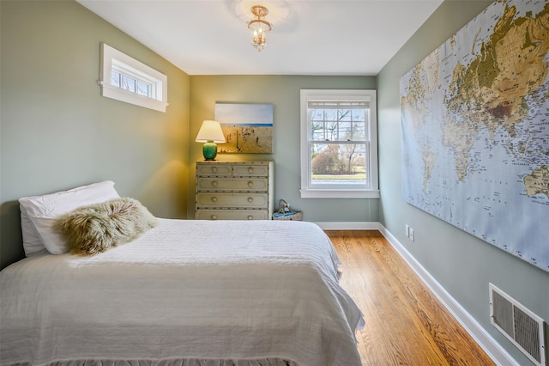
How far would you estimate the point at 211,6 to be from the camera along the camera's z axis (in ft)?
6.26

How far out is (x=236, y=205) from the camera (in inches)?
118

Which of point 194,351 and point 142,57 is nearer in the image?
point 194,351

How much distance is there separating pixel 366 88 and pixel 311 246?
300cm

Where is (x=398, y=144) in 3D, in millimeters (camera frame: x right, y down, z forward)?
(1488, -458, 2744)

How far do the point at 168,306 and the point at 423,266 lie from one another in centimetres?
224

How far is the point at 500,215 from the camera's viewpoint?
4.19ft

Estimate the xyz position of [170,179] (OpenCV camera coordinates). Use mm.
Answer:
(-1423, -53, 3121)

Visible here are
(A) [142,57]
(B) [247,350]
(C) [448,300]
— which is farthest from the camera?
(A) [142,57]

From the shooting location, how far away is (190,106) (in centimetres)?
353

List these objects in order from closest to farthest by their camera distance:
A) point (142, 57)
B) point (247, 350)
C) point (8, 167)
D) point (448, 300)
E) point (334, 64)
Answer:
point (247, 350) → point (8, 167) → point (448, 300) → point (142, 57) → point (334, 64)

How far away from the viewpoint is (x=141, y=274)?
43.9 inches

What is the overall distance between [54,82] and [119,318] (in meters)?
1.74

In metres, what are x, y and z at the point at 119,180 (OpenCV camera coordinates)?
(-1.55, -0.02, 2.29)

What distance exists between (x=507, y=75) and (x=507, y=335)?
1408mm

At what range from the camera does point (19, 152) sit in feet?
4.85

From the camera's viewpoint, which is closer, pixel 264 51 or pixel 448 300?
pixel 448 300

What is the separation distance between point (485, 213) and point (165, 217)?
3.21 metres

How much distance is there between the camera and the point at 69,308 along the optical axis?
1065mm

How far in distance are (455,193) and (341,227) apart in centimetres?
202

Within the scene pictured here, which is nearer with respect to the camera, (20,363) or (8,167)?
(20,363)

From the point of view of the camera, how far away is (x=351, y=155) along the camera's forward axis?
3564 mm

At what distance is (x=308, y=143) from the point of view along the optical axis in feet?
11.6
